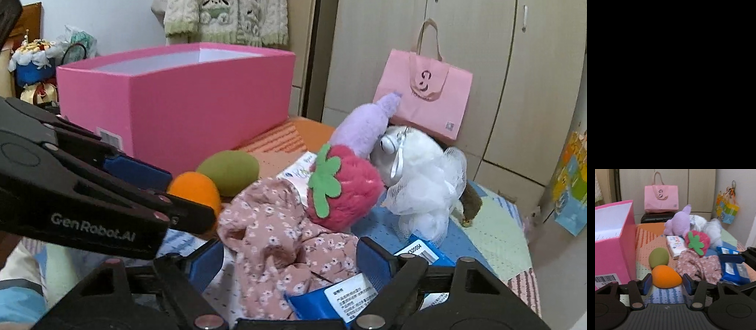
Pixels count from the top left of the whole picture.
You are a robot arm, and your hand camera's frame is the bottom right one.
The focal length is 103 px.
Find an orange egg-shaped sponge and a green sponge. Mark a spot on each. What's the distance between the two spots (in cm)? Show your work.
Orange egg-shaped sponge: pixel (665, 276), depth ≈ 15.7 cm
Green sponge: pixel (658, 257), depth ≈ 19.1 cm
Difference across the image ≈ 3.1 cm
Depth difference = 19.1 - 15.7 = 3.4 cm
Distance = sqrt(difference across the image^2 + depth difference^2) = sqrt(3.1^2 + 3.4^2) = 4.6 cm
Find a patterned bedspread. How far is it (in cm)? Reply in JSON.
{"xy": [643, 249], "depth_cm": 27.0}
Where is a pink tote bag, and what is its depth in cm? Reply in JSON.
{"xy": [661, 199], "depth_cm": 84.1}
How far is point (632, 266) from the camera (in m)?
0.170
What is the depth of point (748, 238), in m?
0.619
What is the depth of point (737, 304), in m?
0.052
